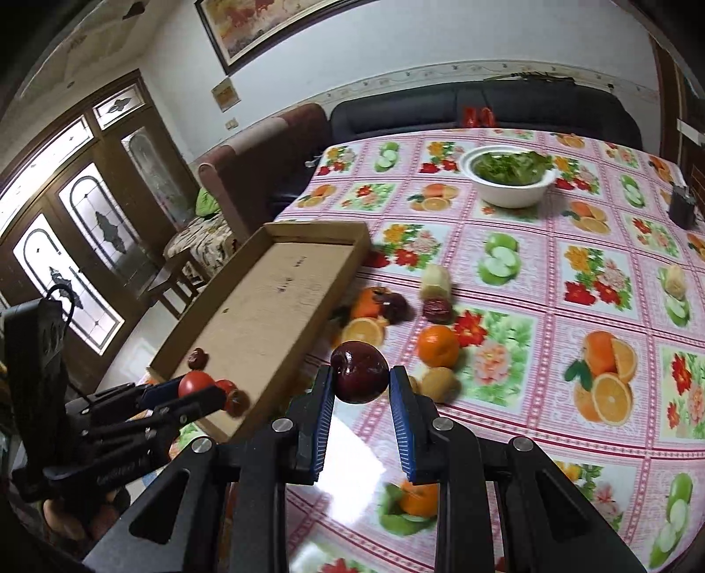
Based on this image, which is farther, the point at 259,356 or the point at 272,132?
the point at 272,132

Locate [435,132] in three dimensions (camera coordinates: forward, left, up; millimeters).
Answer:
(464, -157, 352)

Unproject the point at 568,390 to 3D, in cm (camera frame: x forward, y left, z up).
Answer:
(16.3, -16.8, -7.0)

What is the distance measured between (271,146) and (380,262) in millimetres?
1394

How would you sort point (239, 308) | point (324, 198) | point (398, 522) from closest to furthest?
point (398, 522) → point (239, 308) → point (324, 198)

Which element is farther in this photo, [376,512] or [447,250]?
[447,250]

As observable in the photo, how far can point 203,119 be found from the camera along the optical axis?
6.521 feet

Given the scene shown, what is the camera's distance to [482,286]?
0.262 metres

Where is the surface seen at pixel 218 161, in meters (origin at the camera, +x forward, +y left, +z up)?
(1.078, 0.699, 0.703)

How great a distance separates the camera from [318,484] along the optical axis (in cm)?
18.0

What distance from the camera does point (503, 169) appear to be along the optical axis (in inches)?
12.56

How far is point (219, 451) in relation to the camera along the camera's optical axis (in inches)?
2.58

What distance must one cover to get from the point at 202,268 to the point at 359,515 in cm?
202.4

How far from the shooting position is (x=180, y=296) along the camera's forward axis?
1488mm

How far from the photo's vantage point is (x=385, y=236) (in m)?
0.369

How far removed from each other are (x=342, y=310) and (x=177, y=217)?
3333mm

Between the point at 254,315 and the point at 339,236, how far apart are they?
15.9 centimetres

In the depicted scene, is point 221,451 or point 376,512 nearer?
point 221,451

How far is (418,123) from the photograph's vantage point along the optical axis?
1.218 m

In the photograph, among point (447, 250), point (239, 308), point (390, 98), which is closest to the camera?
point (447, 250)

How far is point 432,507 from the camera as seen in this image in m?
0.133

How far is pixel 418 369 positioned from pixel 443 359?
3.2cm

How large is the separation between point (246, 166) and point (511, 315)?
56.72 inches
